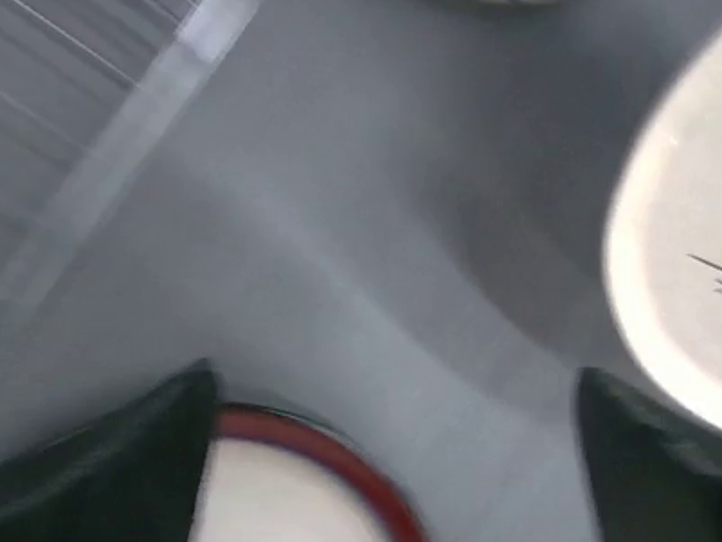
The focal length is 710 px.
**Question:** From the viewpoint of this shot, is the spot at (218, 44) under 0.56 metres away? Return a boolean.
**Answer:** True

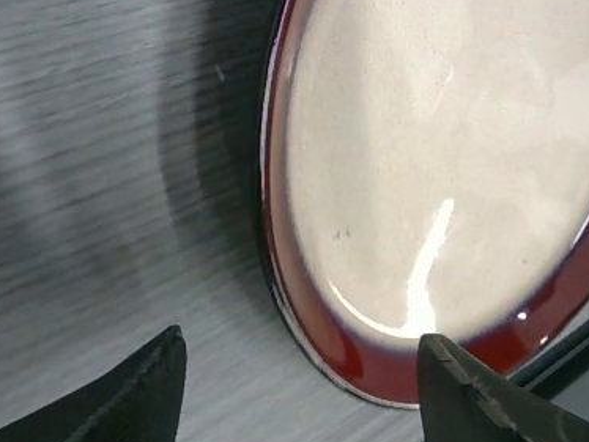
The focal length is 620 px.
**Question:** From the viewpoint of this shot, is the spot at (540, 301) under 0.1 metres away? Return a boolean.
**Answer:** False

